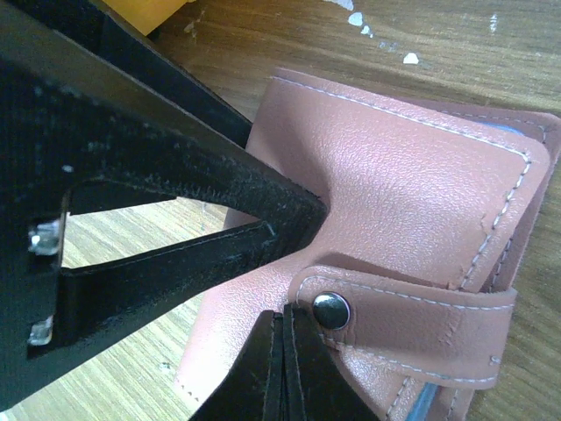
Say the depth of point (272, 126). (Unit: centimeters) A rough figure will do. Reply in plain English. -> From the lens, point (272, 126) is about 10 centimeters away.
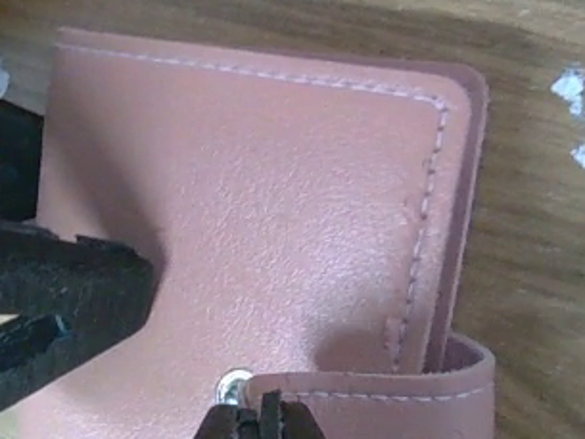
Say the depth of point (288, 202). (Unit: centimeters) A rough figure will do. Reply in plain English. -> From the lens, point (288, 202) is about 11 centimeters away.
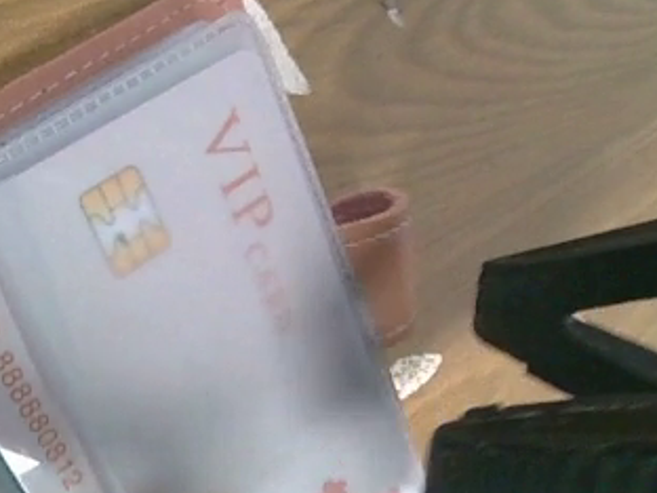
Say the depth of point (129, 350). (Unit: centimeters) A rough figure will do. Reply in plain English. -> From the lens, point (129, 350) is about 10 centimeters away.
